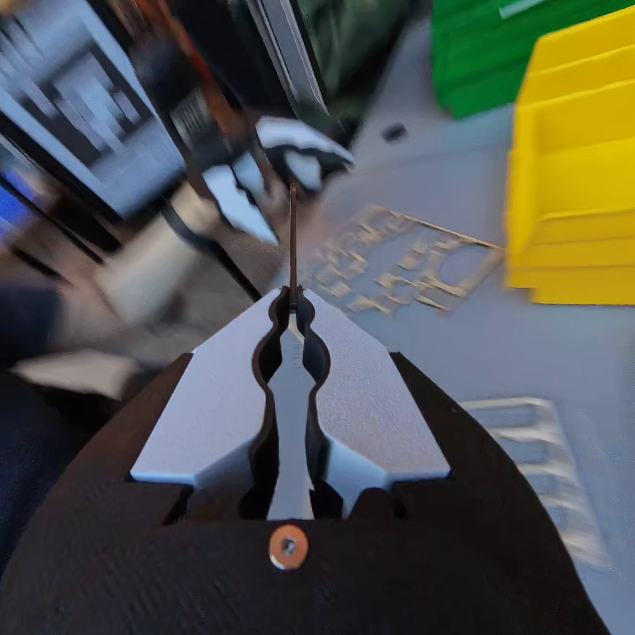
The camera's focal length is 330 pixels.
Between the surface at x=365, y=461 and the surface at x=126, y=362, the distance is 57.7 cm.
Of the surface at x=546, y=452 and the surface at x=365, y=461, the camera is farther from the surface at x=546, y=452.
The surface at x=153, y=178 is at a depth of 61.2 cm.
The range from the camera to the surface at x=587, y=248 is 20.5 cm.
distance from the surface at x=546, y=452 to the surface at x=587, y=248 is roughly 12.5 cm
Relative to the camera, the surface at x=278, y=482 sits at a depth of 26.8 cm.
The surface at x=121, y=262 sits 47.5 cm from the camera.
